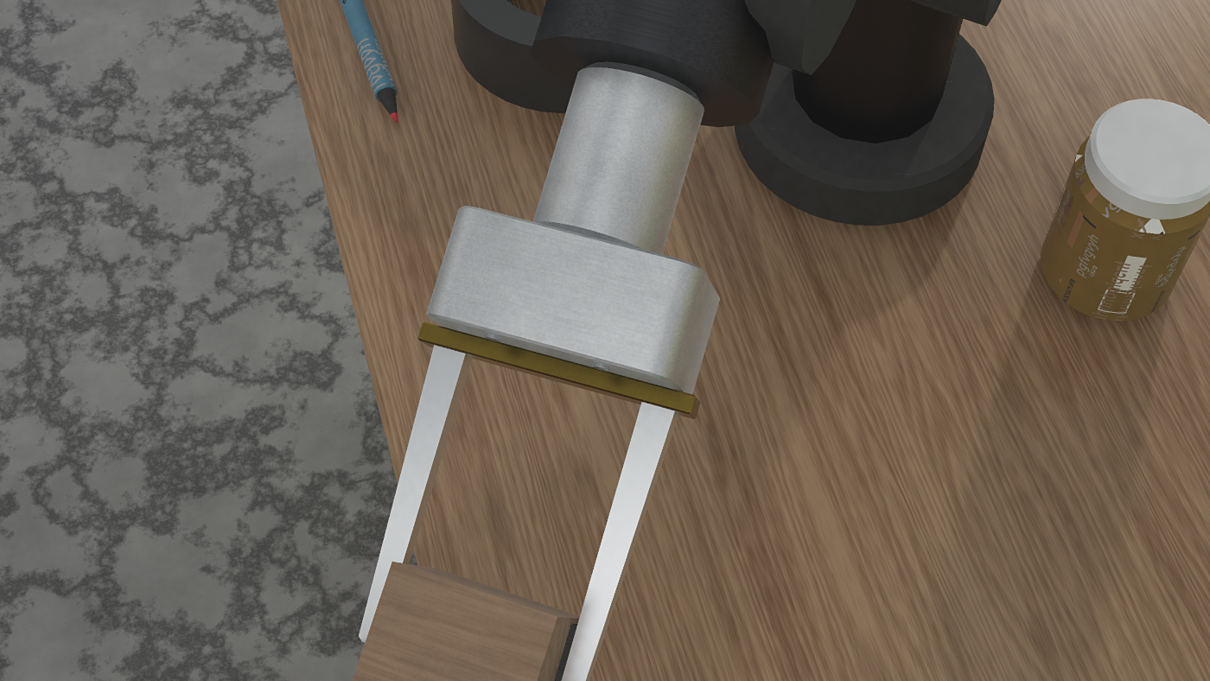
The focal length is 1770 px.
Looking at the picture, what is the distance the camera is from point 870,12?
0.776 metres

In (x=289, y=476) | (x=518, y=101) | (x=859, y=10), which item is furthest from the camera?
(x=289, y=476)

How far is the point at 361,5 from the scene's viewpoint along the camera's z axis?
926 millimetres

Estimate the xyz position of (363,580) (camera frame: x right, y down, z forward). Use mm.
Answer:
(-201, 199, 1466)

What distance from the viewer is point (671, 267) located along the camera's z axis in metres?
0.508

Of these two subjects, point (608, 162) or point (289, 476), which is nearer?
point (608, 162)

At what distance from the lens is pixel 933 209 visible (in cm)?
86.4

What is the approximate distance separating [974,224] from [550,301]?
0.407m

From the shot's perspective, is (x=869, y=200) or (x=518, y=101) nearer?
(x=869, y=200)

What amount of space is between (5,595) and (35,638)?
0.049 meters

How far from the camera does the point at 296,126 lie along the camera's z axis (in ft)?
5.669

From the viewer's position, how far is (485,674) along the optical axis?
500mm

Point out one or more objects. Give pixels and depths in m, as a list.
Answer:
- jar (1130,210): 0.767 m

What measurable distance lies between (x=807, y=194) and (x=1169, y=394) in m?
0.193

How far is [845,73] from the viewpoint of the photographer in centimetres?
81.4

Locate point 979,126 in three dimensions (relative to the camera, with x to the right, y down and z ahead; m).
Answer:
(0.181, -0.104, 0.855)

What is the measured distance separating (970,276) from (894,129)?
0.261 feet

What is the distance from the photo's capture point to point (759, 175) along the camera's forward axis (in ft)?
2.859
